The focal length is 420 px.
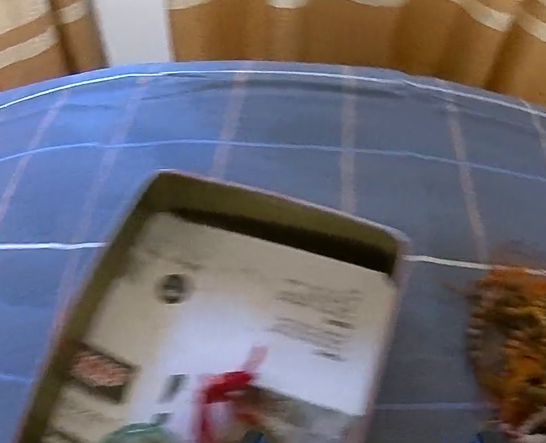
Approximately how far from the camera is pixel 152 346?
0.216m

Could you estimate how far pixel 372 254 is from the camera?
0.717 ft

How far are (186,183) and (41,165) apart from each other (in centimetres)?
16.9

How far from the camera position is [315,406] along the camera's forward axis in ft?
0.630

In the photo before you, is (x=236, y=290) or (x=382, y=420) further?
(x=236, y=290)

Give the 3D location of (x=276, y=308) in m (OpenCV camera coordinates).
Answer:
(0.001, 0.048, 0.226)

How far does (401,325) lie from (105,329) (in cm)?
16.8

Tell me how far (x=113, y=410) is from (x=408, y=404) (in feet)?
0.520

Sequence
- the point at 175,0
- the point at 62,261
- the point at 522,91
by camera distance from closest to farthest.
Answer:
the point at 62,261 → the point at 175,0 → the point at 522,91

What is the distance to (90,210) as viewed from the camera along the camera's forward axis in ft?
0.909

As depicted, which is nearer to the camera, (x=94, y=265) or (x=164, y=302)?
(x=94, y=265)

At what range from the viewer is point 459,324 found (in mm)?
217

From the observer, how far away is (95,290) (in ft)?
0.675

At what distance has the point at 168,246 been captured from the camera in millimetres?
251

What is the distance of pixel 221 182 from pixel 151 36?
2.260 ft

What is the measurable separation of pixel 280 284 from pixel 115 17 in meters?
0.744

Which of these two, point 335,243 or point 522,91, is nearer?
point 335,243

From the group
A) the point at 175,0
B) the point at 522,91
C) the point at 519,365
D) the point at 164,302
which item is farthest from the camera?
the point at 522,91

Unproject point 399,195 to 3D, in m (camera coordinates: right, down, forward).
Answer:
(0.084, -0.019, 0.275)

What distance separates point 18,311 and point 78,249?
5.7 cm

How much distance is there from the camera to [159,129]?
320mm

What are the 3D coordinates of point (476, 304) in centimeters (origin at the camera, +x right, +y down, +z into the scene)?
(12.1, 4.7, 22.4)

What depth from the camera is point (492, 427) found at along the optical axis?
178mm
